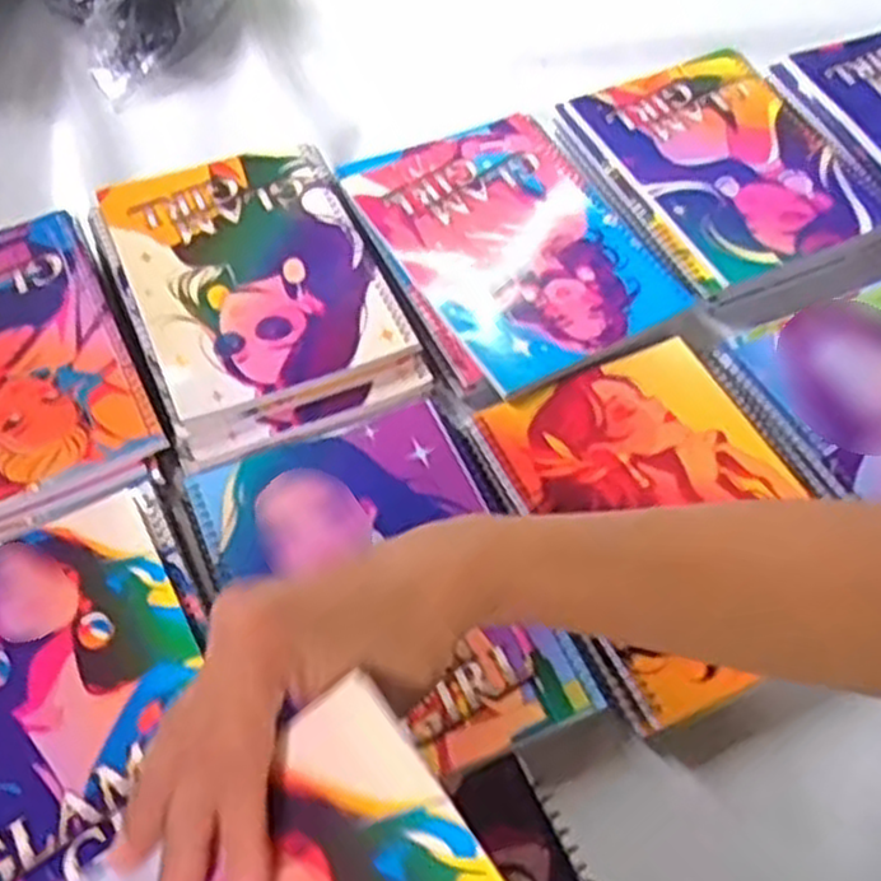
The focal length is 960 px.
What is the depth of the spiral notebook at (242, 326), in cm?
59.9
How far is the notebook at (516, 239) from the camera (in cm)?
62.4
